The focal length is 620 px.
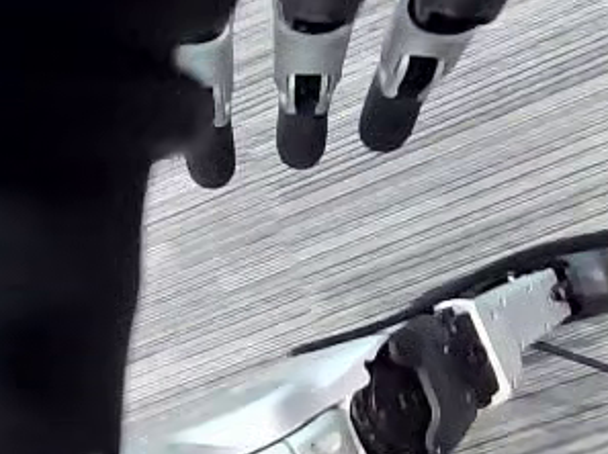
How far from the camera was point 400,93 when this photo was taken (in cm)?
15.8

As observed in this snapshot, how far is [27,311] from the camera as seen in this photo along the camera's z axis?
0.059 m

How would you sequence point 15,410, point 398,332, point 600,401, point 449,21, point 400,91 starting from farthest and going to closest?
point 600,401 → point 398,332 → point 400,91 → point 449,21 → point 15,410

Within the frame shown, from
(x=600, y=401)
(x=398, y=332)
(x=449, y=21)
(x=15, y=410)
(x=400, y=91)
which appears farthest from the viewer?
(x=600, y=401)

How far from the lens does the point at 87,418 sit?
6.7 centimetres

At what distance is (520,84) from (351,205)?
0.651ft

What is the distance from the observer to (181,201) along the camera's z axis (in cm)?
64.3

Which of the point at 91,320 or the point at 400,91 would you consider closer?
the point at 91,320

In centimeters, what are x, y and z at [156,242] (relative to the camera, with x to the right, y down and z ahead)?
(-15.7, 1.6, 64.3)

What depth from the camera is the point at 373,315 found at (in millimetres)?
616

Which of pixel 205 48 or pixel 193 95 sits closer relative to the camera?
pixel 193 95

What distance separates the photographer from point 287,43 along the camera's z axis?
0.147 metres

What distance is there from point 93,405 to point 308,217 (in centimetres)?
57.1

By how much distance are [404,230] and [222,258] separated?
0.186 metres

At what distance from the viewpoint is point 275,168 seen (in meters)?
0.639

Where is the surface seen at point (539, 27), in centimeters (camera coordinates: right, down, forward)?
(22.0, -18.8, 64.3)

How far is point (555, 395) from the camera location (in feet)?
2.044

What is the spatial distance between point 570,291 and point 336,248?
0.211 metres

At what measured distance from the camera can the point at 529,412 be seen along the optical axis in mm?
624

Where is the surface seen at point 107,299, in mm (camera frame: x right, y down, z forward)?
(-22, 8, 67)

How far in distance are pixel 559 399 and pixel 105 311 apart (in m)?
0.637

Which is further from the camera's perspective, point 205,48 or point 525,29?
point 525,29
